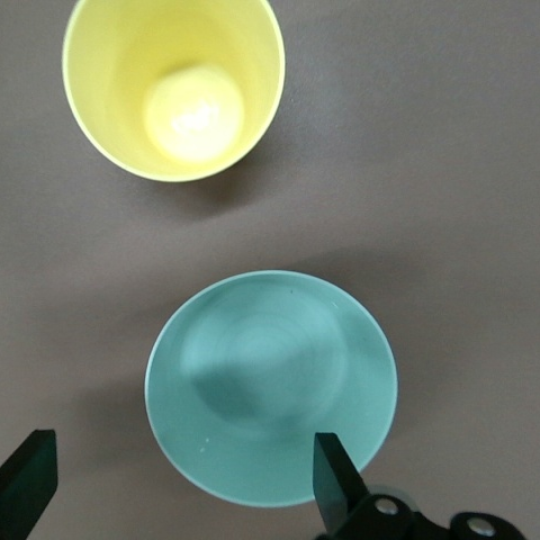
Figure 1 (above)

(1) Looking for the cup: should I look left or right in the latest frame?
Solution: left
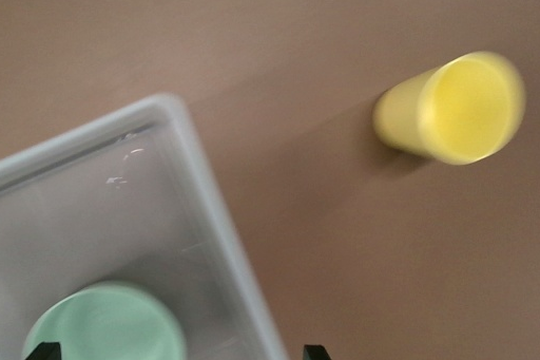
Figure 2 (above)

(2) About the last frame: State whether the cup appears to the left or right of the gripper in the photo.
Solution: right
